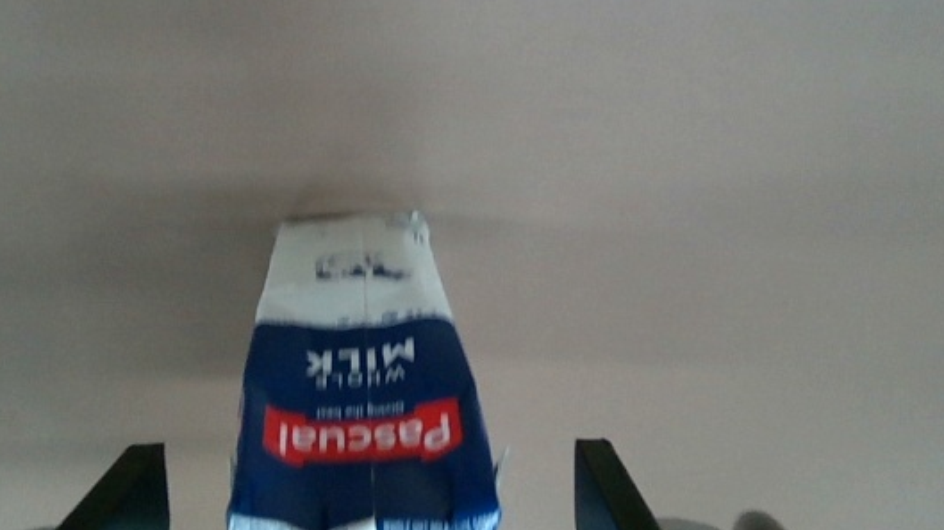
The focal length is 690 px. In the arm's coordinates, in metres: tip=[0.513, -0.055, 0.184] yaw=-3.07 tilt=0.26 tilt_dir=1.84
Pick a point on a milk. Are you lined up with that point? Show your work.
Milk: at (359, 432)
Going straight down, the gripper lands at: (368, 183)
Error right in the image ~ -0.004 m
Error up in the image ~ -0.012 m
Image right, in the arm's axes = (cos(yaw), sin(yaw)) = (cos(-3.07), sin(-3.07)) = (-0.997, -0.072)
Image up, in the arm's axes = (-sin(yaw), cos(yaw)) = (0.072, -0.997)
Move = error right * image right + error up * image up = -0.004 * (-0.997, -0.072) + (-0.012) * (0.072, -0.997) = (0.003, 0.012) m
New position = tip + move = (0.513, -0.055) + (0.003, 0.012) = (0.516, -0.043) m
Distance to move = sqrt(0.003**2 + 0.012**2) = 0.012 m
Lined up (within 0.02 m)? 0.012 < 0.02, so yes
